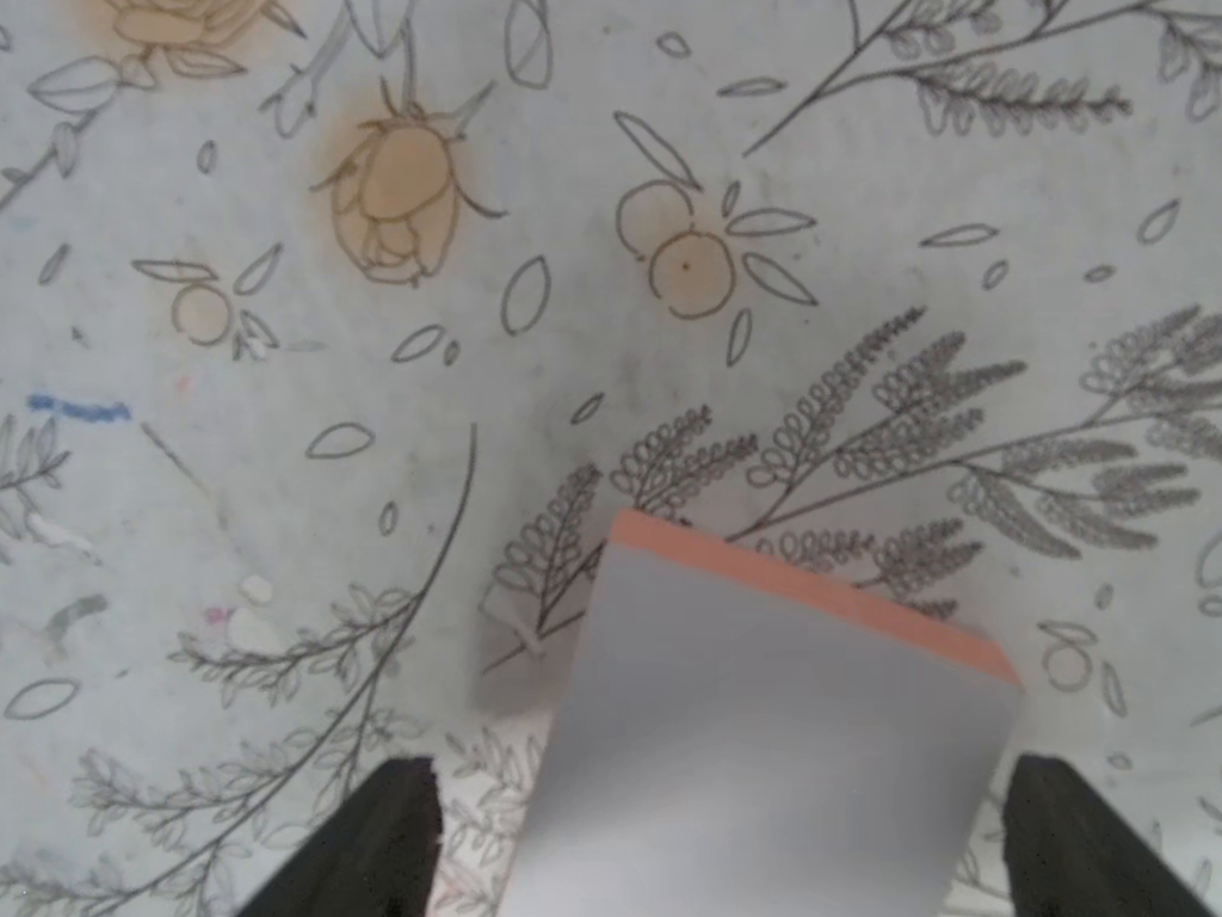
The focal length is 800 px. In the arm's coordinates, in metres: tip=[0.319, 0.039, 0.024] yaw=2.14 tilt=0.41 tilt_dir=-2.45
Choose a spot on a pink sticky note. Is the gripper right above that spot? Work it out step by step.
Pink sticky note: at (783, 725)
Where the gripper would land: (726, 793)
Error right in the picture ≈ 0.006 m
Error up in the picture ≈ 0.008 m
Picture right, in the arm's axes = (cos(yaw), sin(yaw)) = (cos(2.14), sin(2.14)) = (-0.539, 0.842)
Picture up, in the arm's axes = (-sin(yaw), cos(yaw)) = (-0.842, -0.539)
Move = error right × picture right + error up × picture up = 0.006 × (-0.539, 0.842) + 0.008 × (-0.842, -0.539) = (-0.010, 0.001) m
Goal = tip + move = (0.319, 0.039) + (-0.010, 0.001) = (0.309, 0.040) m
Length of the move = √((-0.010)² + 0.001²) = 0.010 m
Lined up (within 0.02 m)? 0.010 < 0.02, so yes
